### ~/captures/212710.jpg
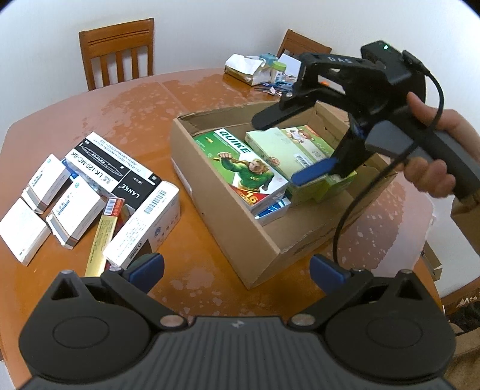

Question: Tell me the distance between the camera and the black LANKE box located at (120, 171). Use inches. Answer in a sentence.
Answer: From where the picture was taken, the black LANKE box located at (120, 171) is about 11.2 inches away.

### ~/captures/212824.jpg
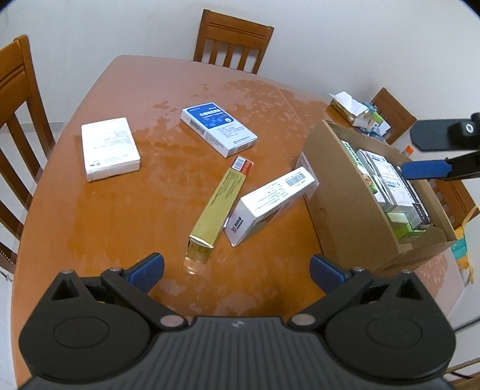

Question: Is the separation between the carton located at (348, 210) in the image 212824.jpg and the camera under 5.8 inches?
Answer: no

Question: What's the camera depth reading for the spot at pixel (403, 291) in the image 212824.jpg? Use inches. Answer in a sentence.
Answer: As far as I can tell, the spot at pixel (403, 291) in the image 212824.jpg is 2.9 inches from the camera.

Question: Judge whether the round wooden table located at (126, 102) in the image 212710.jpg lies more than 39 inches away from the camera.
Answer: no

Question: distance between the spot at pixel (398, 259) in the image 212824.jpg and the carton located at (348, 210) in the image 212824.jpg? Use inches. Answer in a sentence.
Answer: The carton located at (348, 210) in the image 212824.jpg lies at a distance from the spot at pixel (398, 259) in the image 212824.jpg of about 3.4 inches.

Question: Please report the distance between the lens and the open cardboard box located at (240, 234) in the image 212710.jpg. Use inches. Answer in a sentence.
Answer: Relative to the camera, the open cardboard box located at (240, 234) in the image 212710.jpg sits at a depth of 8.5 inches.

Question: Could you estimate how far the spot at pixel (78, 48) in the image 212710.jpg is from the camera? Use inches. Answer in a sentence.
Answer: The spot at pixel (78, 48) in the image 212710.jpg lies at roughly 25.8 inches from the camera.

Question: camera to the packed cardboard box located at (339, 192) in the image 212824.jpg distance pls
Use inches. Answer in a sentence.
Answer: The z-distance from the camera to the packed cardboard box located at (339, 192) in the image 212824.jpg is 10.1 inches.

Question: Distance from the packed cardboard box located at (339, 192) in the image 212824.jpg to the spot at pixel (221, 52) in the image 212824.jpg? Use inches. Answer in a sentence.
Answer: The Euclidean distance from the spot at pixel (221, 52) in the image 212824.jpg to the packed cardboard box located at (339, 192) in the image 212824.jpg measures 42.2 inches.

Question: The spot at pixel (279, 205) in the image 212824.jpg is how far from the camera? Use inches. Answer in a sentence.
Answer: The range from the camera to the spot at pixel (279, 205) in the image 212824.jpg is 9.2 inches.

